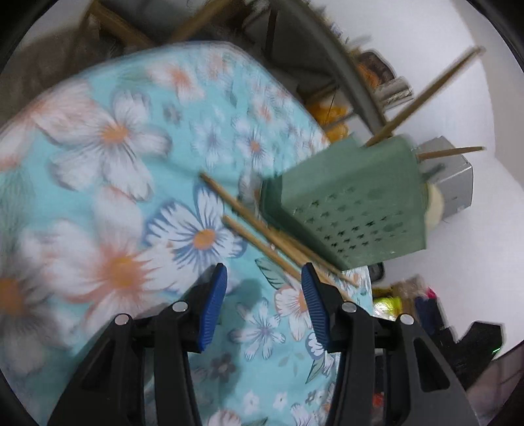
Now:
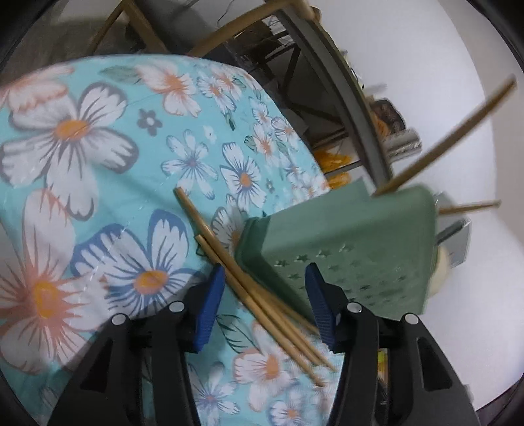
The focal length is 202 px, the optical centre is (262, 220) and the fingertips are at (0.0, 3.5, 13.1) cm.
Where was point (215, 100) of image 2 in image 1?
[215, 81]
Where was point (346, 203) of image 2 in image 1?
[342, 155]
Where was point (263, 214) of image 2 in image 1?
[275, 173]
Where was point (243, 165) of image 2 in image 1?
[250, 134]
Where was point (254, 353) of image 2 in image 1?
[289, 288]
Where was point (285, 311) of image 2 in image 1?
[306, 253]
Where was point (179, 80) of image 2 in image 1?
[182, 71]
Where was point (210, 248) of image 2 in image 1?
[240, 207]
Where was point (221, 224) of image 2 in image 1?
[245, 186]
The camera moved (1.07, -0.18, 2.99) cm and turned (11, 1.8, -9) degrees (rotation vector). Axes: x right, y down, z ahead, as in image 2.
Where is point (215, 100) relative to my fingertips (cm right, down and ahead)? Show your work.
Match in image 1: (215, 81)
Lens distortion: too large to triangulate
Depth by eye ≈ 17.1 cm
Right of the camera ≈ -4.6 cm
Down from the camera ≈ -11.9 cm
Offset = (right, down, depth) - fingertips = (-4.6, -11.9, 17.1) - (0.0, 3.5, 13.1) = (-4.6, -15.4, 4.0) cm
Would closing now pinch that exact spot? no
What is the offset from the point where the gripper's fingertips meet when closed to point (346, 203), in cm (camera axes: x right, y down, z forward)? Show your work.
Match in image 1: (342, 155)
Lens distortion: small
With the camera's turn undone = (342, 155) rotated by (-11, -1.8, 9) degrees = (338, 208)
Shift in x = 338 - 346 = -8 px, too small to triangulate
Depth by eye ≈ 12.3 cm
Right of the camera ≈ 5.5 cm
Down from the camera ≈ -1.1 cm
Offset = (right, down, depth) - fingertips = (5.5, -1.1, 12.3) - (0.0, 3.5, 13.1) = (5.5, -4.6, -0.8) cm
Would closing now pinch that exact spot? no
